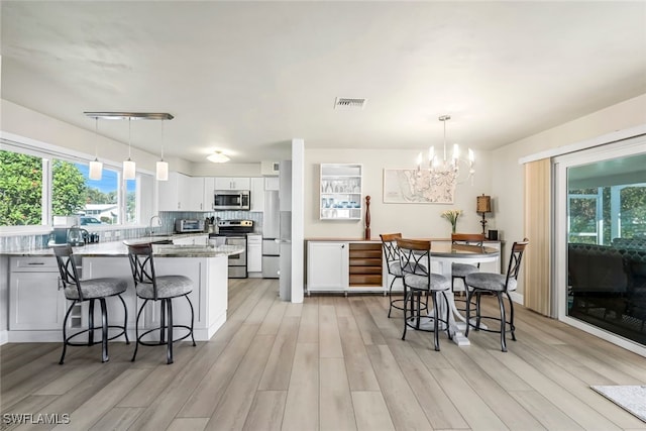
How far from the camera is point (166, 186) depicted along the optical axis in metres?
6.04

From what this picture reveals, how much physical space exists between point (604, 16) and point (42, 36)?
11.3 feet

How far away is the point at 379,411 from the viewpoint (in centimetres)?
200

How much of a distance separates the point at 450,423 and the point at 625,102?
3.46 meters

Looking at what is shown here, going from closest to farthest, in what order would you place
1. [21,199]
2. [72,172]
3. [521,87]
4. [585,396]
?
[585,396] → [521,87] → [21,199] → [72,172]

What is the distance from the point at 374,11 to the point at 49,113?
149 inches

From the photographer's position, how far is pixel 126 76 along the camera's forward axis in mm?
2557

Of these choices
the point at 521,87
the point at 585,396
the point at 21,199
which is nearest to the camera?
the point at 585,396

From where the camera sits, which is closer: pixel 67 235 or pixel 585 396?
pixel 585 396

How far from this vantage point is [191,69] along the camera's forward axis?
96.3 inches

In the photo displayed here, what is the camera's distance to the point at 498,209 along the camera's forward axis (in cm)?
522

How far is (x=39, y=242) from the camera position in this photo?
3.52 meters

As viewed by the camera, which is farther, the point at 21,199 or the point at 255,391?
the point at 21,199

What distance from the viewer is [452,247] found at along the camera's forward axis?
11.7 feet

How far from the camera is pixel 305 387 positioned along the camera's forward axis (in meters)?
2.29

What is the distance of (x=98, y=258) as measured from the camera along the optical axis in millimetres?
3086

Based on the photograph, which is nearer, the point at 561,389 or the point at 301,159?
the point at 561,389

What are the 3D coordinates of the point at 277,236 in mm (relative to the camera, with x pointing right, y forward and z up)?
(-926, 6262, -427)

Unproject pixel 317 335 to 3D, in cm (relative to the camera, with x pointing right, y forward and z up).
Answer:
(-6, 332, -128)

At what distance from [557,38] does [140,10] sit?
8.32 feet

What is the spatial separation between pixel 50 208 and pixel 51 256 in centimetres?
99

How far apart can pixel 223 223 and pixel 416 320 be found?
452 cm

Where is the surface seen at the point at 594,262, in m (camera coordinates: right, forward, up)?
(3.05, 3.50, -0.53)
